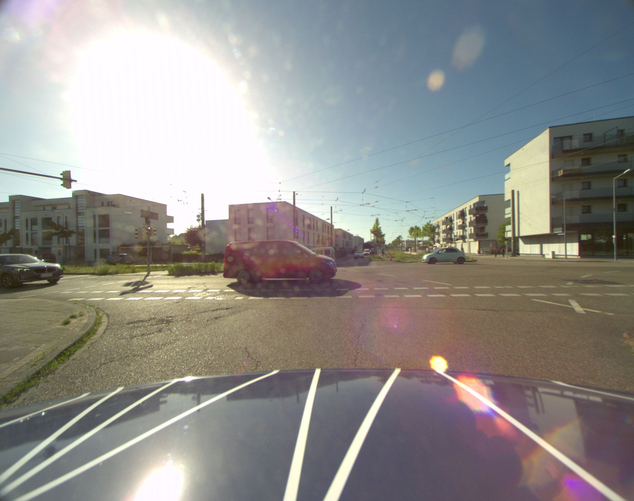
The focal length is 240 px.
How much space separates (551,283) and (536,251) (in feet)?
117

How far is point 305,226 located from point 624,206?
42.1 m

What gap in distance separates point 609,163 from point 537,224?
9122 mm

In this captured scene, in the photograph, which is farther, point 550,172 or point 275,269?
point 550,172

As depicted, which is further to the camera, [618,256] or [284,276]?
[618,256]

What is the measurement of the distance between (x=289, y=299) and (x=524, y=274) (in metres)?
11.5

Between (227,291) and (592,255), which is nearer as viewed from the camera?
(227,291)

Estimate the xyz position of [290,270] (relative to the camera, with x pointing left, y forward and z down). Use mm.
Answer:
(1190, 10122, 873)

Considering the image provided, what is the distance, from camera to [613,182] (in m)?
27.6

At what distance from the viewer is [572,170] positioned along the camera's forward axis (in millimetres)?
27348

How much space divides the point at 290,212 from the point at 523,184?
35.4 m

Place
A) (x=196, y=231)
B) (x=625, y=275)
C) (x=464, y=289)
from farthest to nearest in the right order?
1. (x=196, y=231)
2. (x=625, y=275)
3. (x=464, y=289)

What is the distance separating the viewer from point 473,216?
5806cm

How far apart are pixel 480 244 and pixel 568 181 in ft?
86.9

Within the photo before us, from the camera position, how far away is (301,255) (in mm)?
10223

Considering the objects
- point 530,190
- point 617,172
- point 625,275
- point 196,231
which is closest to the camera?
point 625,275

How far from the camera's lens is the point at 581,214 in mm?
28466

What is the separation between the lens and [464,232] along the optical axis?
65088 millimetres

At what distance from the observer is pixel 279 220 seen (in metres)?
36.1

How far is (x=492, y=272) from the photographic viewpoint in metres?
12.4

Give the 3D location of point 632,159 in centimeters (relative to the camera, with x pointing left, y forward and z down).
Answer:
(-3619, 2716, -1045)

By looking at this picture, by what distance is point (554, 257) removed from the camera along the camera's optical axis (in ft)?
92.7

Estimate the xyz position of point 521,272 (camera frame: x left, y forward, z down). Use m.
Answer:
(-10.40, 12.08, 1.13)
